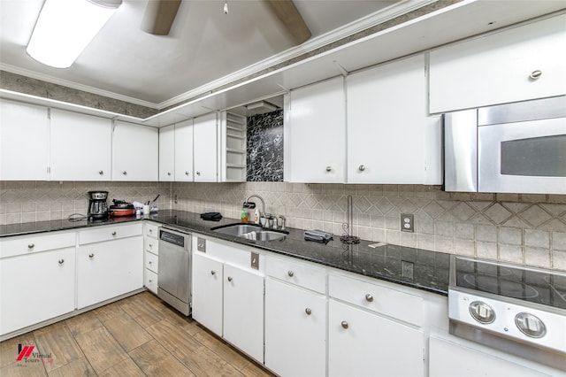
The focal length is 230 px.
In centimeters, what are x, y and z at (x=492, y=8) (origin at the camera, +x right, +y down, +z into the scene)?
(95, -82, 104)

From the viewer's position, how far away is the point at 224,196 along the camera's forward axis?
3014 mm

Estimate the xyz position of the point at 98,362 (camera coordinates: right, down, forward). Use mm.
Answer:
(-1448, 1364, 1805)

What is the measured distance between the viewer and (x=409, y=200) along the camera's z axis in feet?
5.53

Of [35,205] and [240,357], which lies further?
[35,205]

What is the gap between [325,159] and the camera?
1.78 metres

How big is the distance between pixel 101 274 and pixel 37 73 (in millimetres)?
2272

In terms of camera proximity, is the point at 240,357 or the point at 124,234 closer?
the point at 240,357

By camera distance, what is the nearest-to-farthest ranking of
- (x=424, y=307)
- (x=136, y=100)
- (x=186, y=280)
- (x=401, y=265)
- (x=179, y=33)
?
(x=424, y=307), (x=401, y=265), (x=179, y=33), (x=186, y=280), (x=136, y=100)

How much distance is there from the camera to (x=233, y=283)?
1.89 meters

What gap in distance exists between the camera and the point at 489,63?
1175 mm

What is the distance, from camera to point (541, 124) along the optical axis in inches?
40.8

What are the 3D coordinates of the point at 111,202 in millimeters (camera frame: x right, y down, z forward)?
(-2326, 186, 3125)

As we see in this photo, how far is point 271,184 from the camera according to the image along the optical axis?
8.30 ft

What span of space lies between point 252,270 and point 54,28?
226cm

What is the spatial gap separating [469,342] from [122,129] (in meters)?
3.79

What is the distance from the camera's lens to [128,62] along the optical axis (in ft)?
7.45

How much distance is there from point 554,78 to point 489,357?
1.26 m

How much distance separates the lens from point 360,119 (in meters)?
1.59

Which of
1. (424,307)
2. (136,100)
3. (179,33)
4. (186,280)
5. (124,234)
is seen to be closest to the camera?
(424,307)

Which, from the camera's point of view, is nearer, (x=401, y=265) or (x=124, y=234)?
(x=401, y=265)

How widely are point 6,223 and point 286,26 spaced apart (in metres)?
3.35

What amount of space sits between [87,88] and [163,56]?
1418 mm
